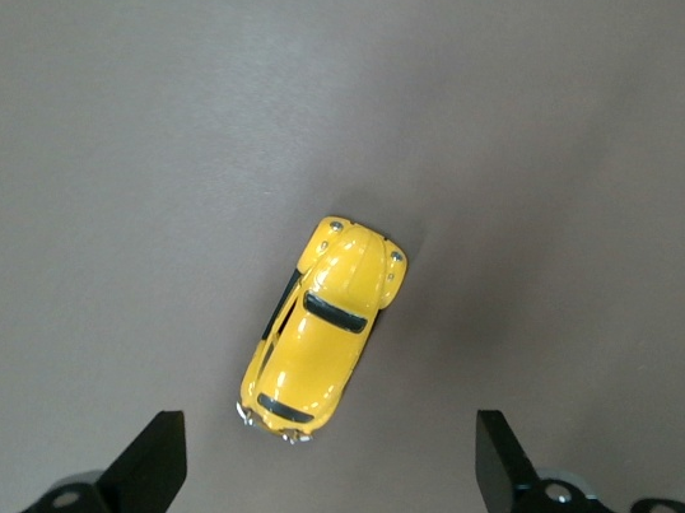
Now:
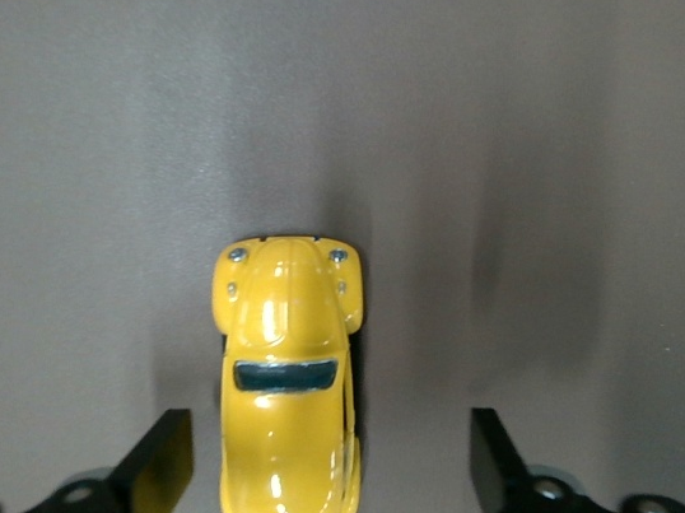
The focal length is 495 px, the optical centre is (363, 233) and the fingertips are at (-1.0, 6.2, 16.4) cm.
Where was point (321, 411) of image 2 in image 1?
[344, 346]
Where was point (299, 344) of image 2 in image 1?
[350, 299]
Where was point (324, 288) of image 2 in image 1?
[380, 272]
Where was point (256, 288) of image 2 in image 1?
[339, 252]
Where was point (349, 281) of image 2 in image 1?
[396, 276]
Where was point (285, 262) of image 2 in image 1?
[364, 245]
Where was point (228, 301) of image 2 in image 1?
[318, 251]
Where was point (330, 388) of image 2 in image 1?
[357, 335]
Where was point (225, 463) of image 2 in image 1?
[266, 349]
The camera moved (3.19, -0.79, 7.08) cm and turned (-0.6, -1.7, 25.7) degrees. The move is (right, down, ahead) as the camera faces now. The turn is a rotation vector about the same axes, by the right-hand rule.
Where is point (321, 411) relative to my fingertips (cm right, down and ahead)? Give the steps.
Same point in image 1: (344, 346)
Lens distortion: small
Corrected for the turn = (344, 346) rotated by (0.6, 1.7, -25.7) degrees = (408, 335)
Shift in x = 408 - 321 = 87 px
Pixels from centre = 408 - 363 = 45 px
Depth = (focal length · move right - pixels from centre · move ahead) / shift = (495 · 3.19 - 45 · 7.08) / 87 = (1579.05 - 318.6) / 87 = 1260.45 / 87 = 14.5 cm
Right of the camera = (x - centre x) · depth / focal length = (321 - 363) · 14.5 / 495 = -1.2 cm
Down from the camera = (y - centre y) · depth / focal length = (411 - 233) · 14.5 / 495 = 5.2 cm
Offset = (right, down, depth) - fingertips = (-1.2, 5.2, 14.5) - (-1.0, 6.2, 16.4) = (-0.2, -1.0, -1.9) cm
Between the fingers? maybe
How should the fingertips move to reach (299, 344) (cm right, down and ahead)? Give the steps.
Same point in image 1: (350, 299)
Lens distortion: small
Corrected for the turn = (350, 299) rotated by (0.6, 1.7, -25.7) degrees = (393, 290)
Shift in x = 393 - 299 = 94 px
Pixels from centre = 393 - 363 = 30 px
Depth = (focal length · move right - pixels from centre · move ahead) / shift = (495 · 3.19 - 30 · 7.08) / 94 = (1579.05 - 212.4) / 94 = 1366.65 / 94 = 14.5 cm
Right of the camera = (x - centre x) · depth / focal length = (299 - 363) · 14.5 / 495 = -1.9 cm
Down from the camera = (y - centre y) · depth / focal length = (344 - 233) · 14.5 / 495 = 3.3 cm
Offset = (right, down, depth) - fingertips = (-1.9, 3.3, 14.5) - (-1.0, 6.2, 16.4) = (-0.9, -2.9, -1.9) cm
Between the fingers? no
